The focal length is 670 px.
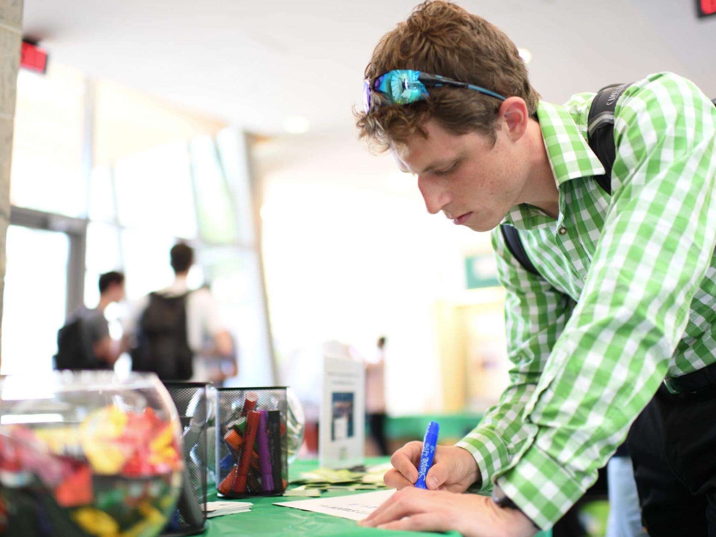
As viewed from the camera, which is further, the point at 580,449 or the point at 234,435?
the point at 234,435

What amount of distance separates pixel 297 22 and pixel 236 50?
2.17ft

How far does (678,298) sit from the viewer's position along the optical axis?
730mm

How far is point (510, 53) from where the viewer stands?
1017 millimetres

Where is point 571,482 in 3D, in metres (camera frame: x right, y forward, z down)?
(0.22, 0.68, 0.22)

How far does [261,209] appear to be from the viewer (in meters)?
7.53

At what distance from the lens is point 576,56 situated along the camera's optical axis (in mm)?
4928

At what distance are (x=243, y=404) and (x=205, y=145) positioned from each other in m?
6.38

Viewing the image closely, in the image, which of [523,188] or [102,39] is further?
[102,39]

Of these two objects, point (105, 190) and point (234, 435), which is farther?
point (105, 190)

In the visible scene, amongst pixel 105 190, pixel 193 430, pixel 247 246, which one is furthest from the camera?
pixel 247 246

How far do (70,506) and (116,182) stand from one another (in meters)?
6.17

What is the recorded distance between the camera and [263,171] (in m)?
7.53

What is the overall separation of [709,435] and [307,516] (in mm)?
604

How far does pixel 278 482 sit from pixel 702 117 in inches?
33.6

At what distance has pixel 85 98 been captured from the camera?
5.96m

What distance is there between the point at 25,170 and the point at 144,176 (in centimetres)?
126

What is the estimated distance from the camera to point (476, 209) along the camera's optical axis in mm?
1001

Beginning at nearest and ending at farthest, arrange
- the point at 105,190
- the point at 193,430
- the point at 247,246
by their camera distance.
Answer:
1. the point at 193,430
2. the point at 105,190
3. the point at 247,246

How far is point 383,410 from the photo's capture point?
5745mm

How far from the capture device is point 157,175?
6.79 m

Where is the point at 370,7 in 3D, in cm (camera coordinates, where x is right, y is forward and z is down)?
(8, 429, -168)

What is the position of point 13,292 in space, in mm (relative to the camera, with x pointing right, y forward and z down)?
(-2712, 5342, 193)
